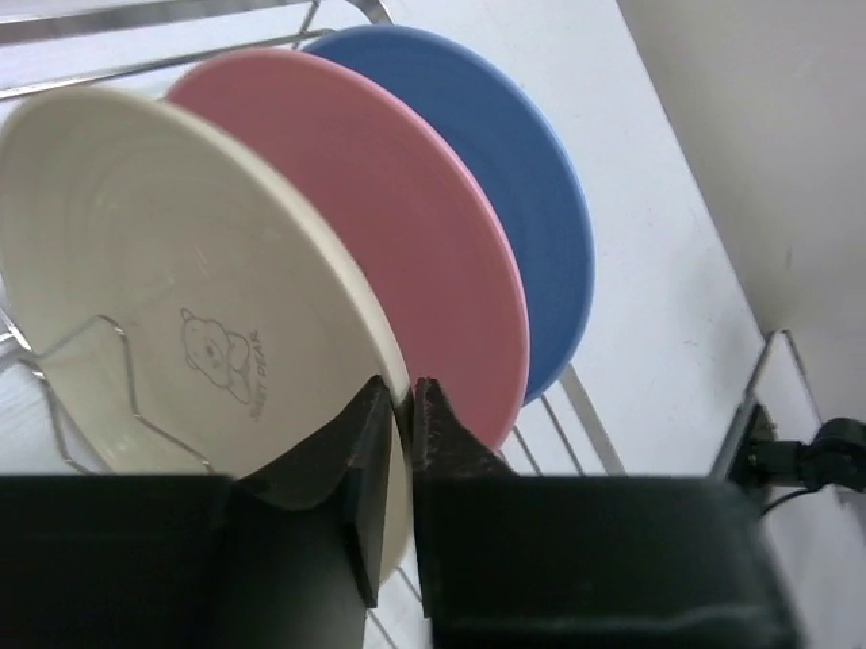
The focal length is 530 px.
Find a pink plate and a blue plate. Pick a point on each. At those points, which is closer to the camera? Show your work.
Pink plate: pixel (420, 226), depth ≈ 18.9 cm
Blue plate: pixel (506, 142), depth ≈ 21.4 cm
Comparison: 18.9 < 21.4
Closer: pink plate
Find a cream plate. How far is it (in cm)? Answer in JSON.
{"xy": [142, 219], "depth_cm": 17.5}
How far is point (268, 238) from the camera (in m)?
0.155
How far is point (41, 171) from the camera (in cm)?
17.7
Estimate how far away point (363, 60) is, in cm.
22.7
